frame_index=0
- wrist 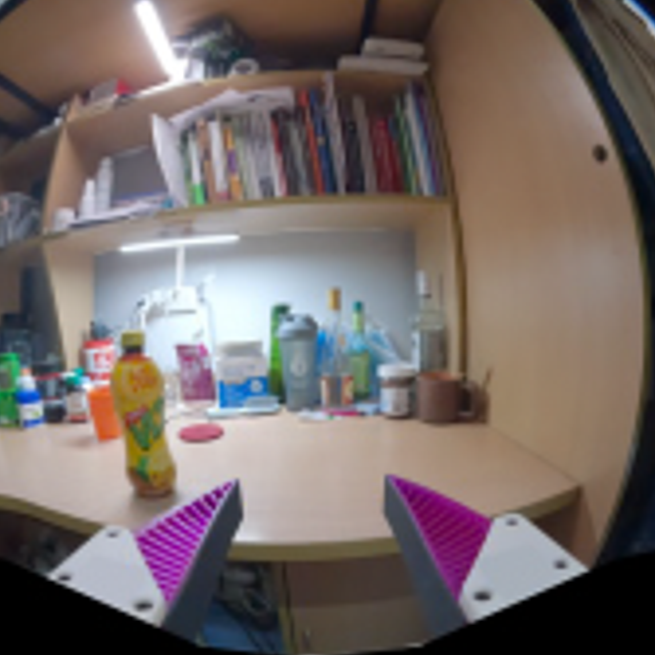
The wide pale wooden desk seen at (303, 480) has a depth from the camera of 16 inches.
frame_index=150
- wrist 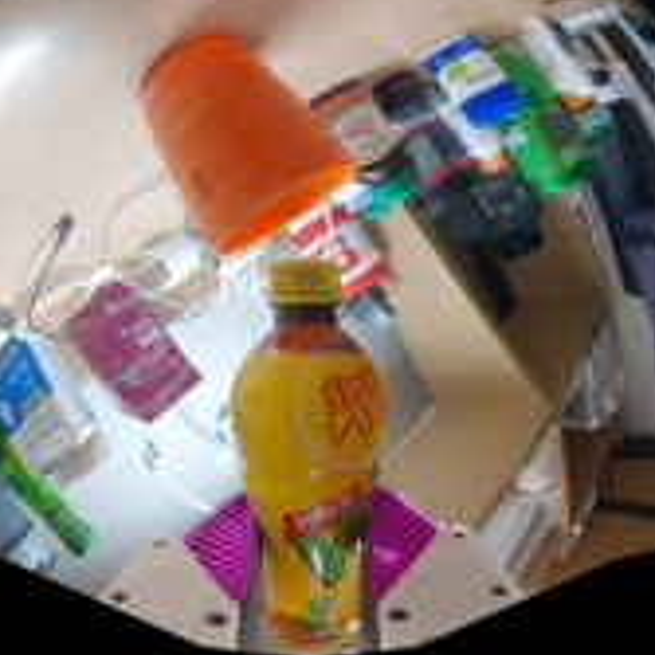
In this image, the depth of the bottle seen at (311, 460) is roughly 4 inches.
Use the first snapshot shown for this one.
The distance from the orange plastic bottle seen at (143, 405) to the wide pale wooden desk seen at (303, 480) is 9 inches.
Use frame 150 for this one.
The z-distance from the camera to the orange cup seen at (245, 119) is 4 inches.
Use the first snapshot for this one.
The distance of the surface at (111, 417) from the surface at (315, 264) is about 29 inches.
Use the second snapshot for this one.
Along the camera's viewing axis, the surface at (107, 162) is 6 inches out.
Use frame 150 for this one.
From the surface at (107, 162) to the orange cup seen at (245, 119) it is 5 inches.
